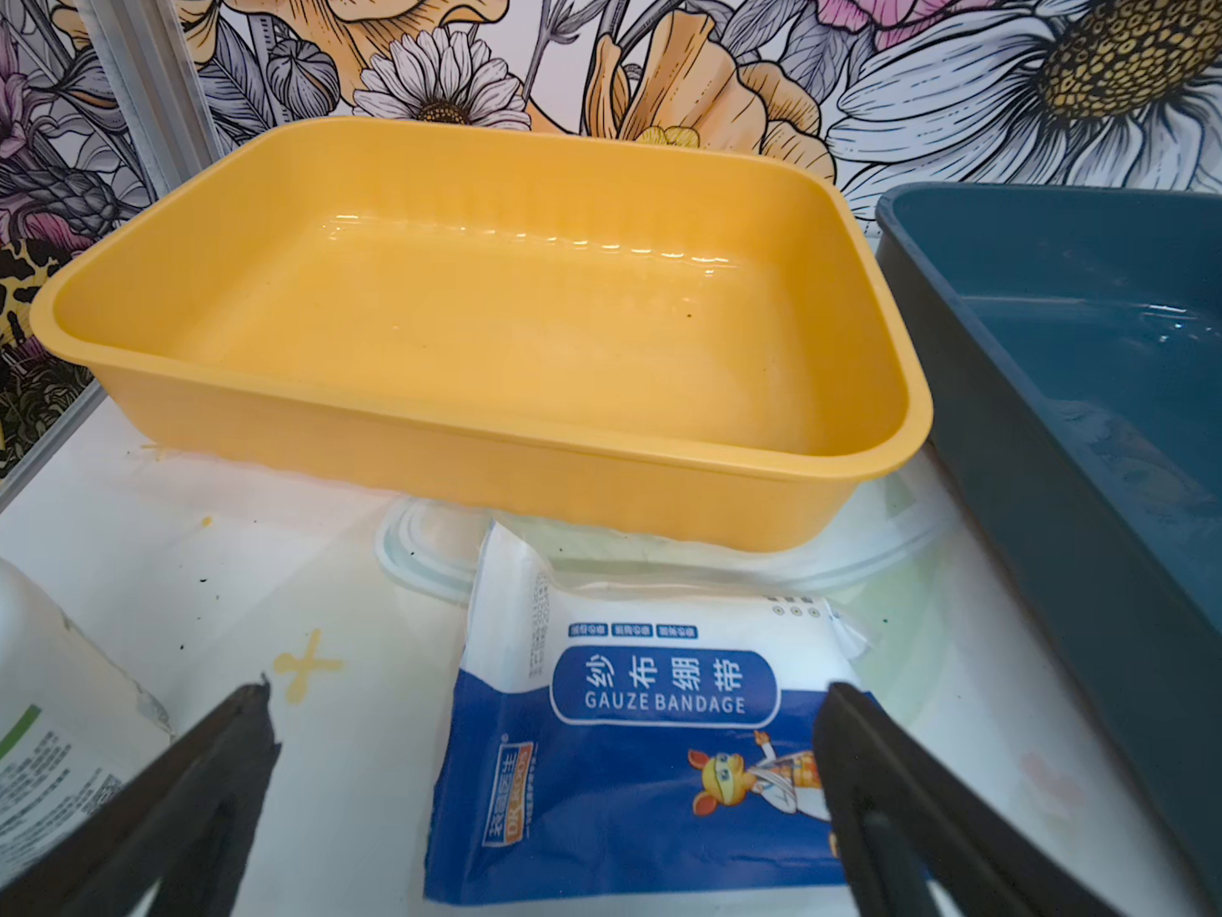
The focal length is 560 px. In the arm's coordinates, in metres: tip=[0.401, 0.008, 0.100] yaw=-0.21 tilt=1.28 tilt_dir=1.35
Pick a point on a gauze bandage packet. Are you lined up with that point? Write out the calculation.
Gauze bandage packet: pixel (635, 747)
Going straight down, the gripper lands at: (543, 823)
Error right in the picture ≈ 0.024 m
Error up in the picture ≈ 0.015 m
Picture right, in the arm's axes = (cos(yaw), sin(yaw)) = (cos(-0.21), sin(-0.21)) = (0.978, -0.208)
Picture up, in the arm's axes = (-sin(yaw), cos(yaw)) = (0.208, 0.978)
Move = error right * picture right + error up * picture up = 0.024 * (0.978, -0.208) + 0.015 * (0.208, 0.978) = (0.027, 0.010) m
Goal = tip + move = (0.401, 0.008) + (0.027, 0.010) = (0.428, 0.018) m
Distance to move = sqrt(0.027^2 + 0.010^2) = 0.029 m
Lined up (within 0.02 m)? 0.029 >= 0.02, so no
